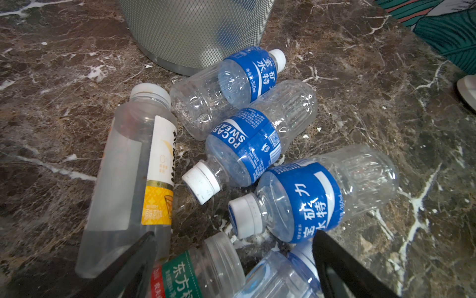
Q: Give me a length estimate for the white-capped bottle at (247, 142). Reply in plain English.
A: I'd put the white-capped bottle at (247, 142) at 15.7 cm.
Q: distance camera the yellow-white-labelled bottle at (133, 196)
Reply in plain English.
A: Around 11.9 cm.
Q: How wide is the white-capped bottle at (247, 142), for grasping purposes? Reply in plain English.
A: roughly 5.6 cm
